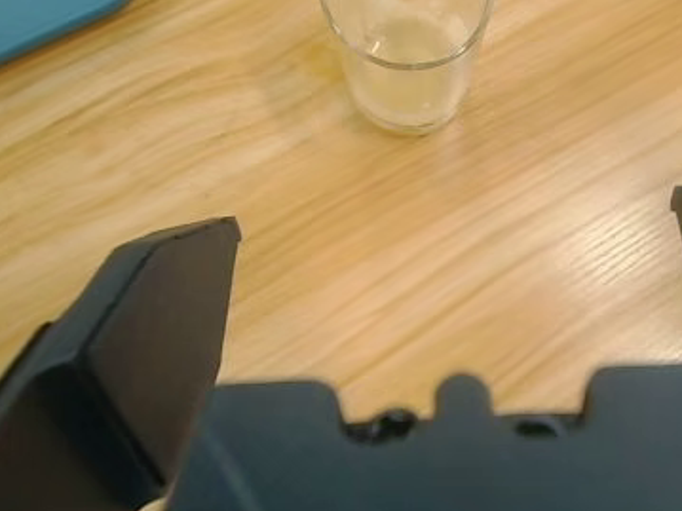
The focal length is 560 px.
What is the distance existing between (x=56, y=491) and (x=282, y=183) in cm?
24.3

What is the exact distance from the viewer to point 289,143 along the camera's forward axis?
1.033ft

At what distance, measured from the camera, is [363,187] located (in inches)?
12.10

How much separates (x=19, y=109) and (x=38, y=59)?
2.9 cm

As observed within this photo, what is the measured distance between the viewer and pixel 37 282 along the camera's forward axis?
12.45 inches

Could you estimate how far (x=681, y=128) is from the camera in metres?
0.29

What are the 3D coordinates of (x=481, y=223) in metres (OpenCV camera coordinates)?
(0.076, -0.018, 0.298)

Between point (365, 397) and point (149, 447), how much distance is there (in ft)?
0.69

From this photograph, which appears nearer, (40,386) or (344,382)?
(40,386)

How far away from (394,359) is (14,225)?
0.674 ft

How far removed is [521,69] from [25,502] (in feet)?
1.00

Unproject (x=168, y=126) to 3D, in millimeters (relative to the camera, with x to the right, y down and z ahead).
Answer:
(-90, -69, 323)

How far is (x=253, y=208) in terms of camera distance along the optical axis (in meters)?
0.31

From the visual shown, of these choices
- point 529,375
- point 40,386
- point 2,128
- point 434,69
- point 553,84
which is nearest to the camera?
point 40,386

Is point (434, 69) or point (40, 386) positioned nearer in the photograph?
point (40, 386)

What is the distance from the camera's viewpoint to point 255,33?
32.6 centimetres

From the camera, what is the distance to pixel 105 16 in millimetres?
335

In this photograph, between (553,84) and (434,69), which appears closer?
(434,69)

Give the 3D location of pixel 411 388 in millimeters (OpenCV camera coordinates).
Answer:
(36, 69, 288)

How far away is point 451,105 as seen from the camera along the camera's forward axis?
0.29 metres

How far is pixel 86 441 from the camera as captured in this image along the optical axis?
0.277 feet

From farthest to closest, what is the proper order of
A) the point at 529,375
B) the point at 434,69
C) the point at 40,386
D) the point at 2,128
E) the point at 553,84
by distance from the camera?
1. the point at 2,128
2. the point at 553,84
3. the point at 529,375
4. the point at 434,69
5. the point at 40,386

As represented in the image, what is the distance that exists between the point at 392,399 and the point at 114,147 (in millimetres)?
197
